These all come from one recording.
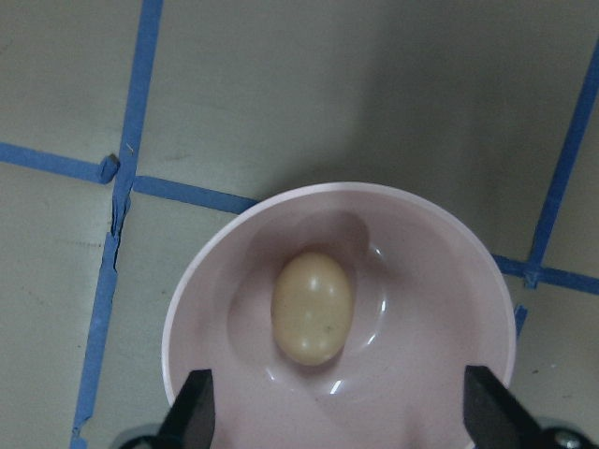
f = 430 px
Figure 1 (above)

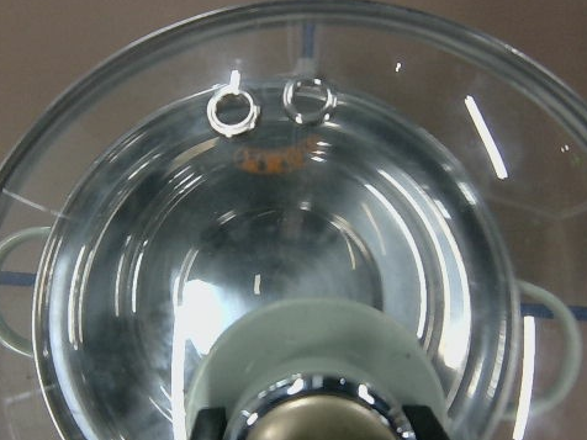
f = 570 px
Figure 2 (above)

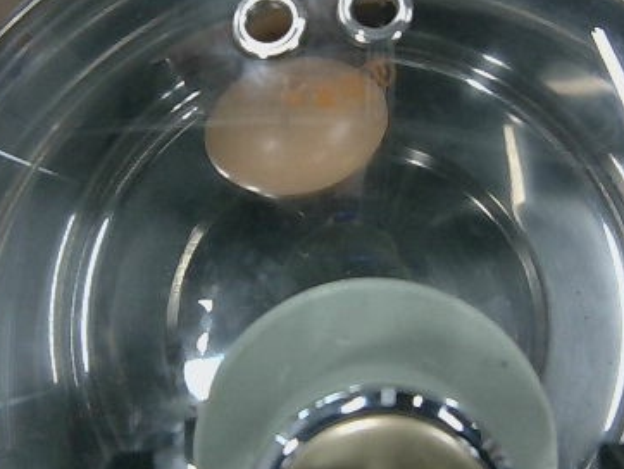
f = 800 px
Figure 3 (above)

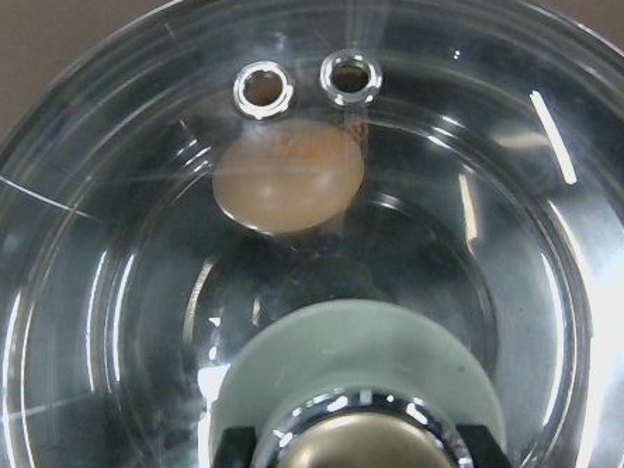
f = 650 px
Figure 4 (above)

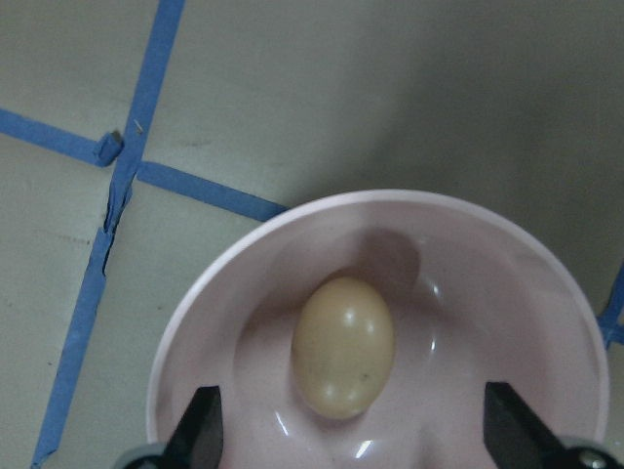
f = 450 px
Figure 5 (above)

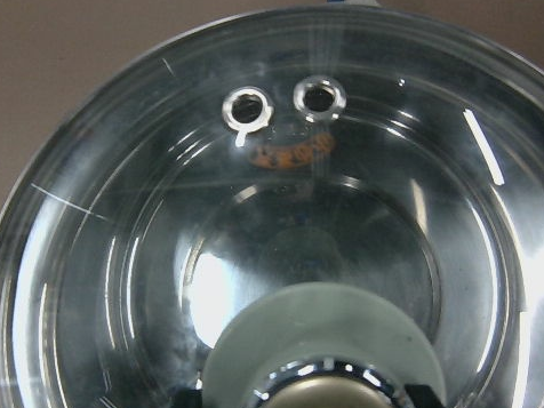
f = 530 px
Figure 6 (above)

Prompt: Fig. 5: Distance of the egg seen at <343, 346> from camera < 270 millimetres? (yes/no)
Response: yes

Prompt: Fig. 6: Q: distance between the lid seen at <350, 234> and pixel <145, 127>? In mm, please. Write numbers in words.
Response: one hundred seven millimetres

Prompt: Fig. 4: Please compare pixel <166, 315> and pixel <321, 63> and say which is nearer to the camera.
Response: pixel <321, 63>

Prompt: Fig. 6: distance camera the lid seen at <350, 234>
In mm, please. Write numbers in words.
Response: two hundred fifty-two millimetres

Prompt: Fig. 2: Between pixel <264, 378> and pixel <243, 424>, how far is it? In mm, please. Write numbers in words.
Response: fifteen millimetres

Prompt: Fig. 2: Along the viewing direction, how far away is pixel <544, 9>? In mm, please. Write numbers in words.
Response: four hundred four millimetres

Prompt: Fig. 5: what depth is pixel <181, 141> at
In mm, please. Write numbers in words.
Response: one hundred eighty-eight millimetres

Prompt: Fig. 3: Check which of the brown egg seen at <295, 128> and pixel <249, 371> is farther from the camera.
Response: the brown egg seen at <295, 128>

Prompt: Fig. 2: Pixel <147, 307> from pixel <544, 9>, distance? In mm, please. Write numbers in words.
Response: three hundred thirty-nine millimetres

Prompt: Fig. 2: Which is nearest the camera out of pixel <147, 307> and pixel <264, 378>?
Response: pixel <264, 378>

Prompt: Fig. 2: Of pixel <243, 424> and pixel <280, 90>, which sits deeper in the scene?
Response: pixel <280, 90>

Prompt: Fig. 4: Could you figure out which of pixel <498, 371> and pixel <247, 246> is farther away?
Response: pixel <247, 246>

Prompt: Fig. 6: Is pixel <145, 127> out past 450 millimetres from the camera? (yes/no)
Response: no

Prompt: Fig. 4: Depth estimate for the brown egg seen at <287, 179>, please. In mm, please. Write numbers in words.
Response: two hundred fifty-nine millimetres

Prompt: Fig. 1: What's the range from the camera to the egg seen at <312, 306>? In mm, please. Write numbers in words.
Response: two hundred one millimetres

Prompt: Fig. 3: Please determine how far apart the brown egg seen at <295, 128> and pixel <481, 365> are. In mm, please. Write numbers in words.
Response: one hundred thirteen millimetres

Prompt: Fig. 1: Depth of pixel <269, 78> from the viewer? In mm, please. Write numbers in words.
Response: two hundred eight millimetres

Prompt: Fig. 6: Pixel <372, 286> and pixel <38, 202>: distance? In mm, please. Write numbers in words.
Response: one hundred forty-nine millimetres

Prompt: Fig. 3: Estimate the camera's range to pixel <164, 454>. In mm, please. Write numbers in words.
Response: two hundred sixty-five millimetres

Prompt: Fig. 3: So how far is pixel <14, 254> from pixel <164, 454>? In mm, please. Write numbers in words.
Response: eighty-nine millimetres

